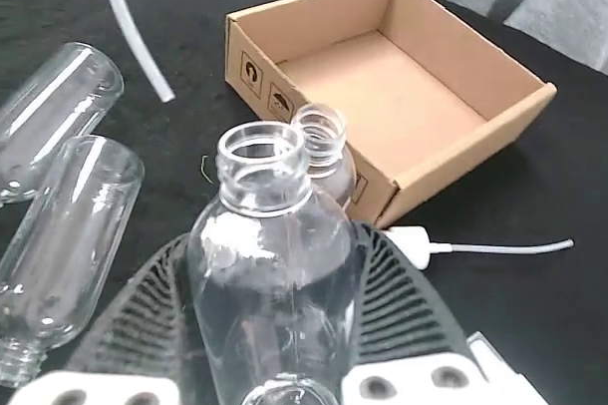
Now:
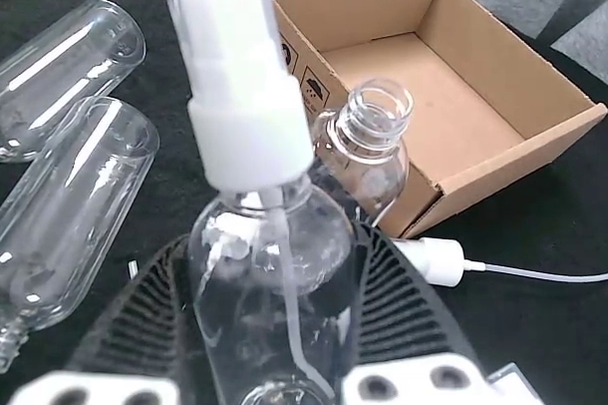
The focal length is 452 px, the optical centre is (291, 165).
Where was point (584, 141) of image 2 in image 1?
[545, 116]
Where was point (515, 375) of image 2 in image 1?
[481, 342]
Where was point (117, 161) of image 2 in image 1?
[108, 189]
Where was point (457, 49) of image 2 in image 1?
[417, 43]
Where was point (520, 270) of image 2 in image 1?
[487, 247]
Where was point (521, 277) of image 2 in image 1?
[488, 254]
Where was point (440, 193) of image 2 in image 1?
[397, 188]
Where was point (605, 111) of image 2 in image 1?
[554, 89]
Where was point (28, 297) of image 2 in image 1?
[43, 321]
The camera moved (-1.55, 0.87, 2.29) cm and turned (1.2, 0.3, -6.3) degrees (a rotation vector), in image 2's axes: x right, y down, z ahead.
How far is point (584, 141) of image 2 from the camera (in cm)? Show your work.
In image 1: (545, 116)
Lens distortion: small
Without the rotation = (545, 116) rotated by (-1.2, -0.3, 6.3) degrees = (545, 154)
Shift in x = 545 − 584 = -39 px
Pixels from centre = 545 − 291 = 254 px
Depth = (focal length × move right − pixels from centre × move ahead) / shift = (452 × (-1.55) − 254 × 2.29) / (-39) = (-700.6 − 581.66) / (-39) = -1282.26 / (-39) = 32.9 cm
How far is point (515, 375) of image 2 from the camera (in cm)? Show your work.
In image 1: (481, 342)
Lens distortion: small
Without the rotation = (481, 342) rotated by (-1.2, -0.3, 6.3) degrees = (459, 372)
Shift in x = 459 − 515 = -56 px
Pixels from centre = 459 − 291 = 168 px
Depth = (focal length × move right − pixels from centre × move ahead) / shift = (452 × (-1.55) − 168 × 2.29) / (-56) = (-700.6 − 384.72) / (-56) = -1085.32 / (-56) = 19.4 cm
